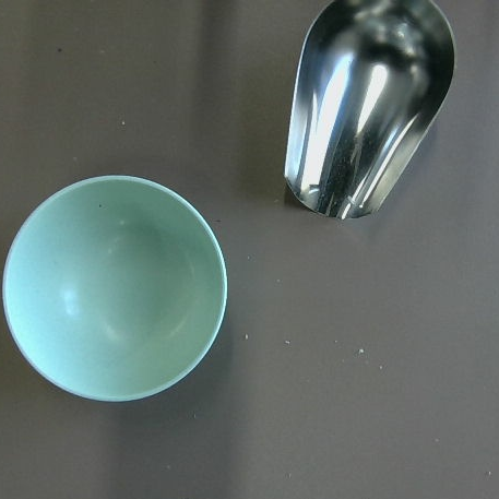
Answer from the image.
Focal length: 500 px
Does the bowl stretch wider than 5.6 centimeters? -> Yes.
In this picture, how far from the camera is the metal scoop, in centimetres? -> 33.4
